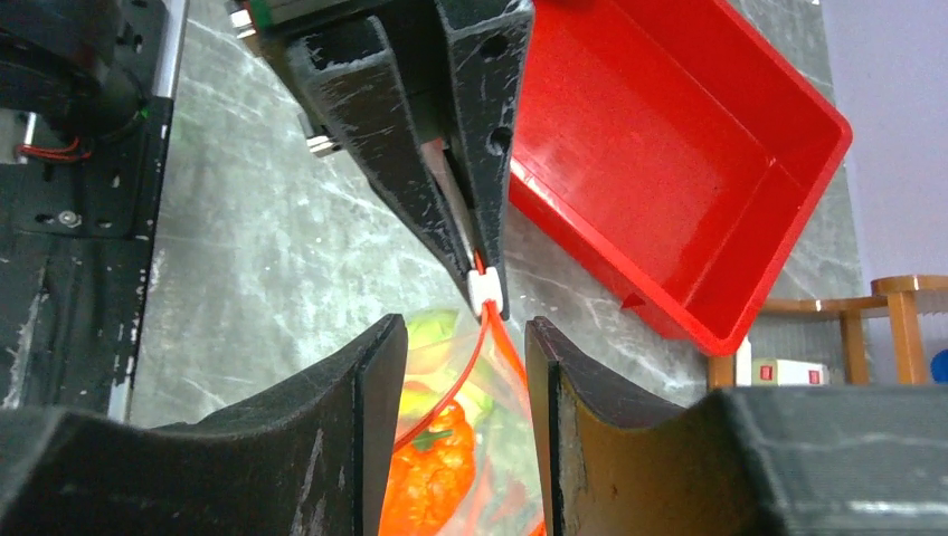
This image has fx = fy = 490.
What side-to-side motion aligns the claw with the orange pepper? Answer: 1.9 centimeters left
